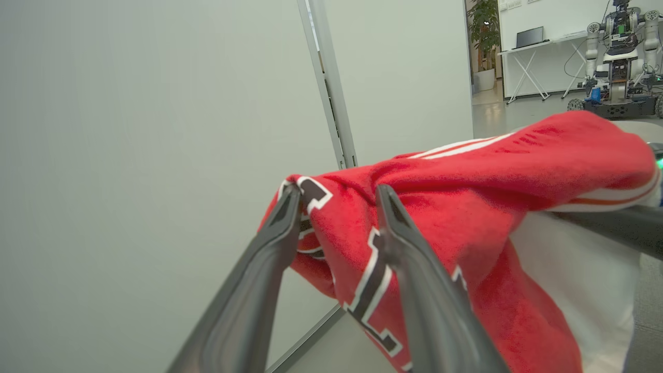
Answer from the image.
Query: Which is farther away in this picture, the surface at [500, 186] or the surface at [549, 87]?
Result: the surface at [549, 87]
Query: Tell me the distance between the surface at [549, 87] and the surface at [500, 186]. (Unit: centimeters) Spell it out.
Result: three hundred sixty-two centimetres
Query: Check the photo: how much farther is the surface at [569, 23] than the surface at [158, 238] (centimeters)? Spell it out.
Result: one hundred eighty-four centimetres
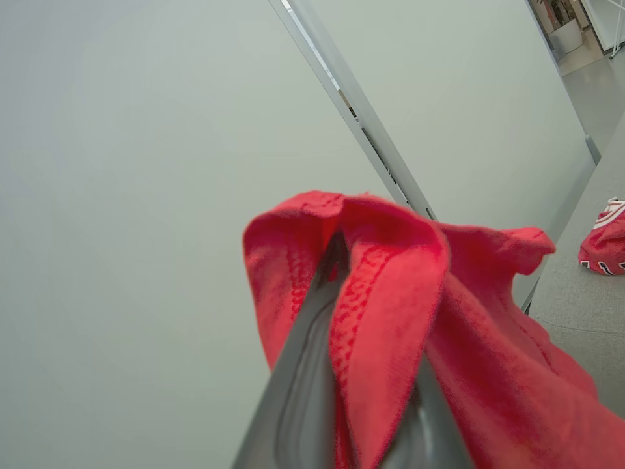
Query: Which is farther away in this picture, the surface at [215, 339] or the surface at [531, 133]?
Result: the surface at [531, 133]
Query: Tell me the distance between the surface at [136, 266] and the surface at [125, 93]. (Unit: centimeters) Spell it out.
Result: twenty-seven centimetres
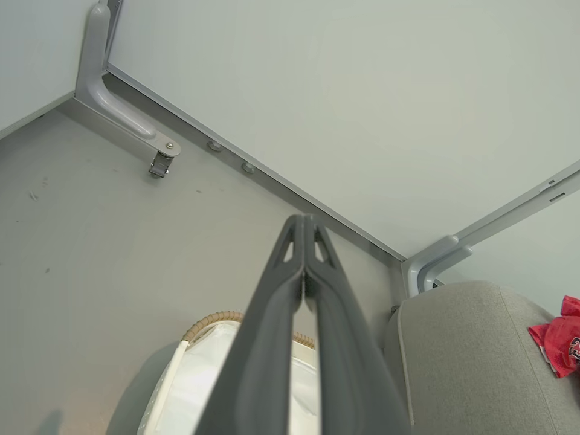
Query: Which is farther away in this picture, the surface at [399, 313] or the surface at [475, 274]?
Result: the surface at [475, 274]
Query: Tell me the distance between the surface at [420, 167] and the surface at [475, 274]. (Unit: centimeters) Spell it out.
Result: forty-seven centimetres
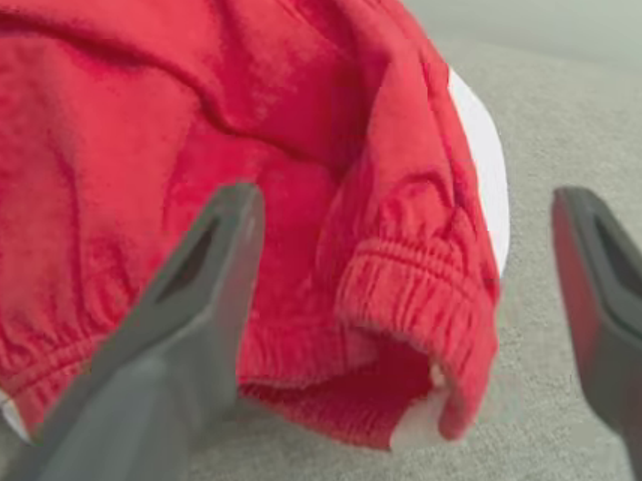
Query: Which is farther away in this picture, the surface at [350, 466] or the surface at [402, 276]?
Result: the surface at [350, 466]
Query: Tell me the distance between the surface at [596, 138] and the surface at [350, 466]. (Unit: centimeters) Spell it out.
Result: twenty-nine centimetres
